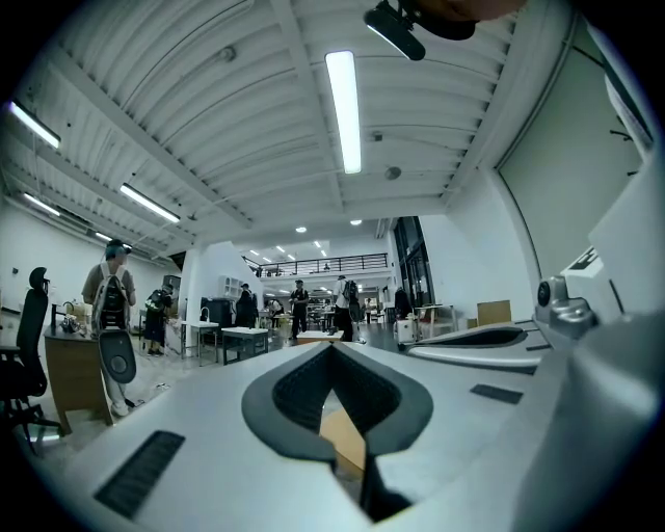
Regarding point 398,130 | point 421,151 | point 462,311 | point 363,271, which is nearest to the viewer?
point 398,130

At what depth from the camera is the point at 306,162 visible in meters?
1.77

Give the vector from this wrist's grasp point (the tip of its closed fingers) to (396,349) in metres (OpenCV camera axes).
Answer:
(1.192, 1.482, 2.417)

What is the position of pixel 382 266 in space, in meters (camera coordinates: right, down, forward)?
(1.621, 0.042, 4.692)

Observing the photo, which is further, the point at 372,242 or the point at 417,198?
the point at 372,242

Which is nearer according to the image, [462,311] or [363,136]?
[363,136]

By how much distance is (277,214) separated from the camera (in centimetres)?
282.5

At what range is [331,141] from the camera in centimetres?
149.6

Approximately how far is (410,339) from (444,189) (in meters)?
2.67

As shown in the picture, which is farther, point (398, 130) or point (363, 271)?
point (363, 271)

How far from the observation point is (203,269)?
3.15 metres

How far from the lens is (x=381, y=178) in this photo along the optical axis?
2.08 m

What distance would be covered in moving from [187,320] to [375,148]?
4543mm

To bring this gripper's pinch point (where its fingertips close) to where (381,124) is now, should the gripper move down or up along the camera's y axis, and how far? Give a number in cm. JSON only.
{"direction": "up", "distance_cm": 153.4}

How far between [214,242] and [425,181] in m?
4.39

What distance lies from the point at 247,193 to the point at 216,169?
2.028ft

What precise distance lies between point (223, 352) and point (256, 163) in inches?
114.31

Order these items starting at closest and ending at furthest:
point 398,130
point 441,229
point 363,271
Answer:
point 398,130 < point 441,229 < point 363,271

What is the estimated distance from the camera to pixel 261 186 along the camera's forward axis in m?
2.01

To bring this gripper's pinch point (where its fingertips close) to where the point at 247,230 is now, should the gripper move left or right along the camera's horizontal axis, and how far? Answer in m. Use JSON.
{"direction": "left", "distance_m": 1.668}

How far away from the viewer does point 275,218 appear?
2.83 metres

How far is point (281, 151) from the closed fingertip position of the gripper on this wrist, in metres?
2.10

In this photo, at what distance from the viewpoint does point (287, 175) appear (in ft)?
6.40

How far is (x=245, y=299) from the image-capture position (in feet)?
11.91

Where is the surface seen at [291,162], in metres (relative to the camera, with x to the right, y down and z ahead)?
(-0.487, -1.295, 1.748)

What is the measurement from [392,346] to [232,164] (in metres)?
3.96

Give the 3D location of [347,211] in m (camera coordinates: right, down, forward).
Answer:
(0.304, -0.940, 2.653)
